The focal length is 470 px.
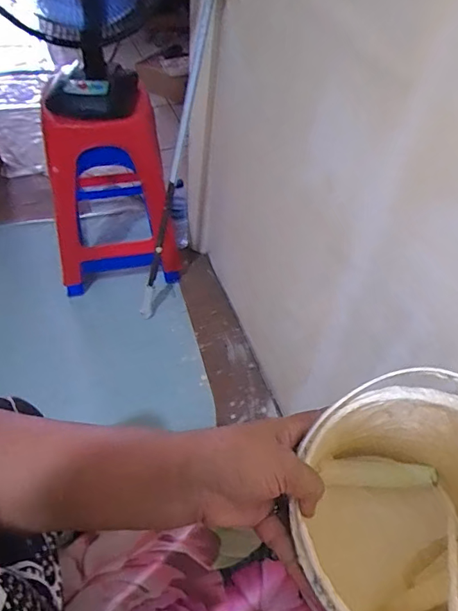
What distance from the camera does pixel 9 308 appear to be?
127.5 centimetres

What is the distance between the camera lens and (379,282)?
27.92 inches

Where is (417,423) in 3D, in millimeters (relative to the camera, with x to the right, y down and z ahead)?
(162, 102, 408)

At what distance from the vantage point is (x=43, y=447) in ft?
1.047

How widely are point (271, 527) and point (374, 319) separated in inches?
17.94

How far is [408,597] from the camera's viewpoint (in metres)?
0.379

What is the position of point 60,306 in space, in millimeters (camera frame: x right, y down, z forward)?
(-455, 3, 1284)

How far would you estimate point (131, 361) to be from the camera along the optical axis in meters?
1.278

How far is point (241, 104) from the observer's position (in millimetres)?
1193

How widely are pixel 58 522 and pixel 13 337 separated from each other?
3.423 ft

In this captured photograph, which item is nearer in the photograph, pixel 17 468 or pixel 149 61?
pixel 17 468

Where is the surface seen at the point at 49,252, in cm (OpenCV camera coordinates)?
(-49.7, -14.7, 131.6)

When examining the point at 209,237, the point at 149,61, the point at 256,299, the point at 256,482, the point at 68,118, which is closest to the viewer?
the point at 256,482

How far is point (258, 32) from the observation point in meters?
1.002

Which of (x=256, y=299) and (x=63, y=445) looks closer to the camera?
(x=63, y=445)

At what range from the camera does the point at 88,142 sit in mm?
1017

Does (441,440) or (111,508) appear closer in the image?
(111,508)

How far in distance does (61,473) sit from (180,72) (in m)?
1.719

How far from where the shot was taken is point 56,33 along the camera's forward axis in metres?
0.856

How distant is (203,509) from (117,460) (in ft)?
0.208

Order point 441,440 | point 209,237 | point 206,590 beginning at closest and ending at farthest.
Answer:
point 441,440, point 206,590, point 209,237

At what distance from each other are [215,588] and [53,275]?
981 mm

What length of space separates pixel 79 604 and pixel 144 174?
3.607 feet
